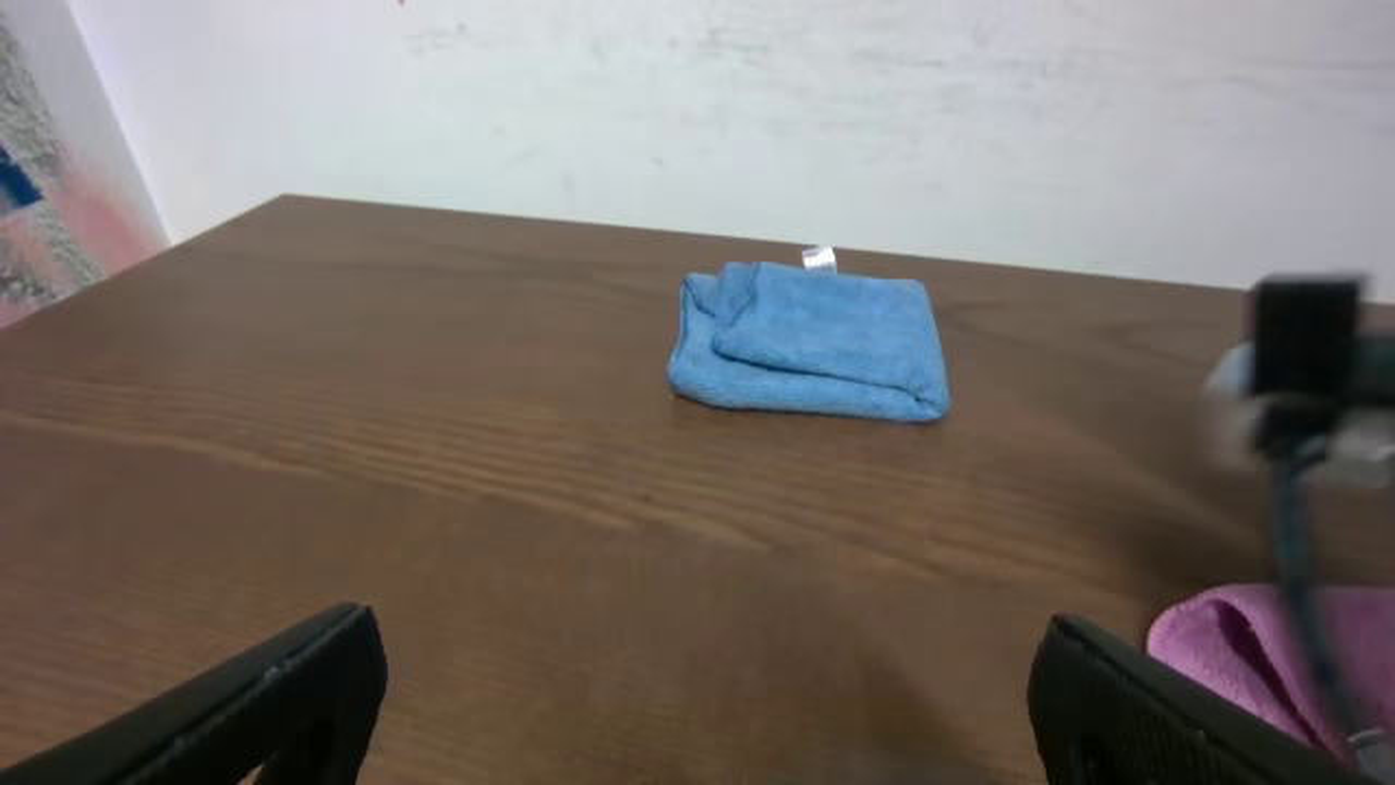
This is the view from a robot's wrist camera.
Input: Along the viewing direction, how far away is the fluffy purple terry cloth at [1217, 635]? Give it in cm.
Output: The camera is 27.9 cm from the fluffy purple terry cloth at [1217, 635].
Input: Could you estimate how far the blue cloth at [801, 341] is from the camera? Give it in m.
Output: 0.417 m, roughly.
